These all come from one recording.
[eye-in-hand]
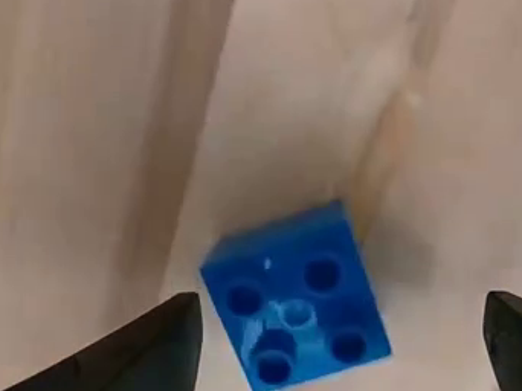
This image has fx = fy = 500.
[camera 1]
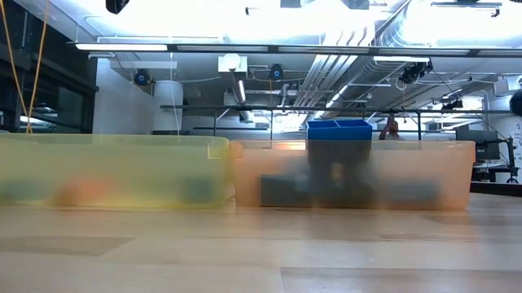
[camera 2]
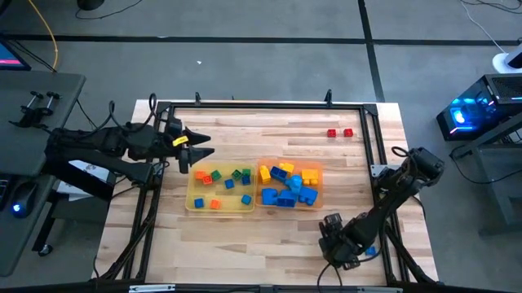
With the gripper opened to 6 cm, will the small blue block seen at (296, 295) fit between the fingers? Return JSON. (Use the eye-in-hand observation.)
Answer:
{"estimate": true}
